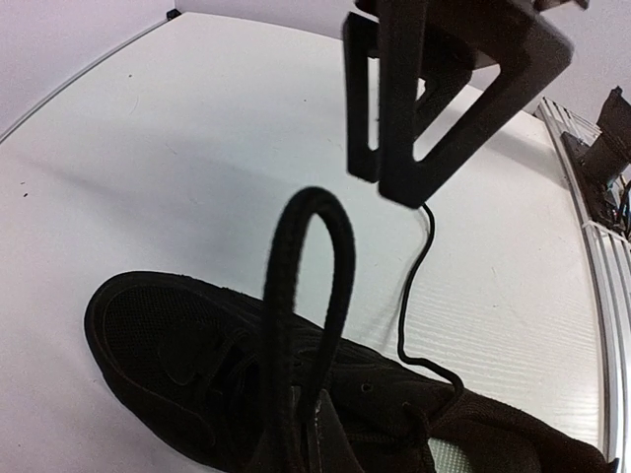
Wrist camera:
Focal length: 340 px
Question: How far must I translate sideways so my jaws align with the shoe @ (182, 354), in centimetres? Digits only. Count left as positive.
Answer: 5.3

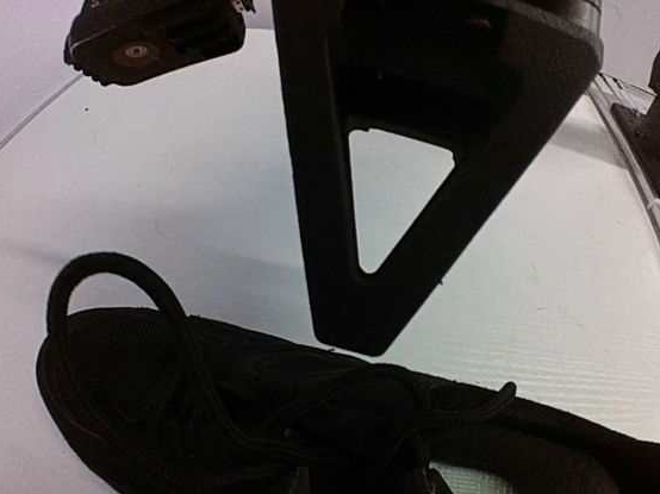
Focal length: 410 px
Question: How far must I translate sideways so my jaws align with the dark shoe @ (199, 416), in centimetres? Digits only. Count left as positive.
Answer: 5.5

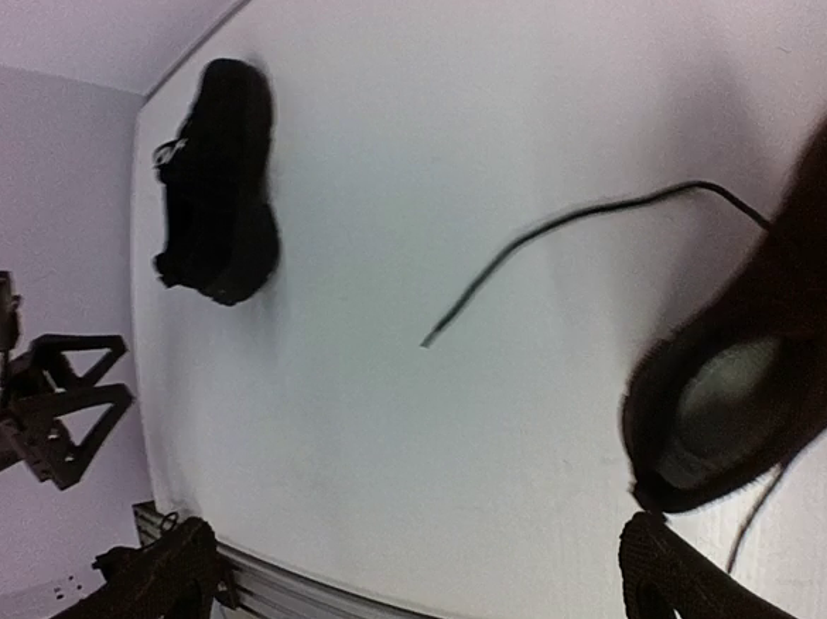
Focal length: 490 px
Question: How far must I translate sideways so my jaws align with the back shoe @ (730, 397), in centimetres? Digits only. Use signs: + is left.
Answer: -17.2

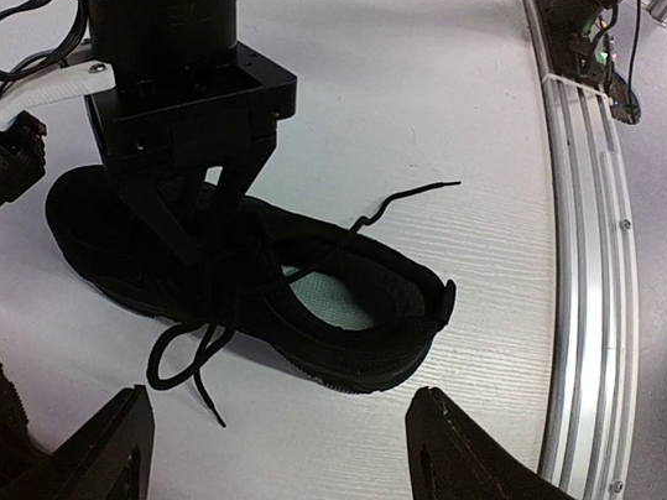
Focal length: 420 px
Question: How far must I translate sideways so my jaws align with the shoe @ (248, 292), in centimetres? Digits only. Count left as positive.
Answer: 2.0

